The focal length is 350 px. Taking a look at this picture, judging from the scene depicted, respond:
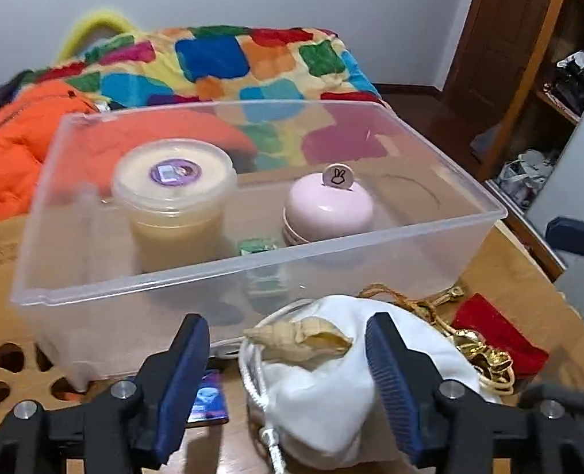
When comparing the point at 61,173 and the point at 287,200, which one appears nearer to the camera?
the point at 61,173

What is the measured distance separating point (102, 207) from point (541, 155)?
1778 mm

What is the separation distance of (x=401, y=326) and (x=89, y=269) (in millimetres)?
188

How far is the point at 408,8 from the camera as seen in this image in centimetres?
174.3

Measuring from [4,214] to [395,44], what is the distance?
225.4 cm

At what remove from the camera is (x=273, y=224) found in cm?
25.9

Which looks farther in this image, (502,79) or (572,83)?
(502,79)

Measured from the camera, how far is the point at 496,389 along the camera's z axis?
14.4 centimetres

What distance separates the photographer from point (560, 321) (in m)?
0.232

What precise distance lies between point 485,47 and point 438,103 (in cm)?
58.1

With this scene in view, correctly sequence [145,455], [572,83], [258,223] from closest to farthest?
1. [145,455]
2. [258,223]
3. [572,83]

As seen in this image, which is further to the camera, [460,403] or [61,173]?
[61,173]

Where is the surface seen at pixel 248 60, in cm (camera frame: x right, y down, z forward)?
(-9.7, -39.6, 71.7)

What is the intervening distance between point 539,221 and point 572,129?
0.487 meters

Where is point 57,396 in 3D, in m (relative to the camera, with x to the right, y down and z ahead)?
(-0.123, 0.084, 0.142)

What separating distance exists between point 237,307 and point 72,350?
7.6 cm

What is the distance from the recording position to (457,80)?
6.776 ft

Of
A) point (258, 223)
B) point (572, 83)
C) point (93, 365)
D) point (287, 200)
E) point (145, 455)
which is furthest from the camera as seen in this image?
point (572, 83)

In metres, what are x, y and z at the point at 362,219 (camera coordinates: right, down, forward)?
(0.046, -0.011, 0.225)

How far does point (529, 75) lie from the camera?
1049 millimetres

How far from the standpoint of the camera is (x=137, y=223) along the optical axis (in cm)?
16.4

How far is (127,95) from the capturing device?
0.605m

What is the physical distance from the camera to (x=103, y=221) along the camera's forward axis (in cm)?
23.5
